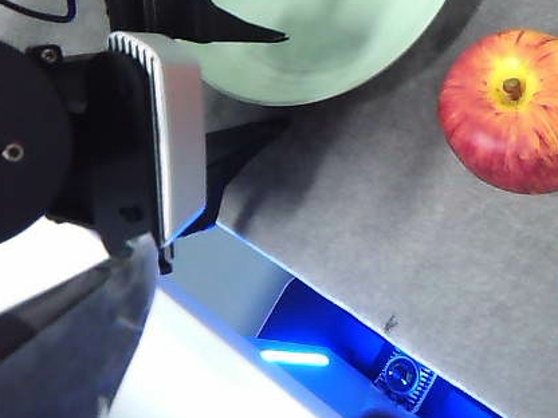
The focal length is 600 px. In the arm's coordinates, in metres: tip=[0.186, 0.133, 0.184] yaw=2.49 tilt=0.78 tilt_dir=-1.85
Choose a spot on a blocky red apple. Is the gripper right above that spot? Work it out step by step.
Blocky red apple: at (522, 109)
Going straight down, the gripper lands at: (491, 314)
Error right in the image ≈ 0.028 m
Error up in the image ≈ 0.077 m
Image right, in the arm's axes = (cos(yaw), sin(yaw)) = (cos(2.49), sin(2.49)) = (-0.795, 0.606)
Image up, in the arm's axes = (-sin(yaw), cos(yaw)) = (-0.606, -0.795)
Move = error right * image right + error up * image up = 0.028 * (-0.795, 0.606) + 0.077 * (-0.606, -0.795) = (-0.069, -0.044) m
Goal = tip + move = (0.186, 0.133) + (-0.069, -0.044) = (0.117, 0.089) m
Distance to move = sqrt((-0.069)^2 + (-0.044)^2) = 0.082 m
Lined up (within 0.02 m)? 0.082 >= 0.02, so no
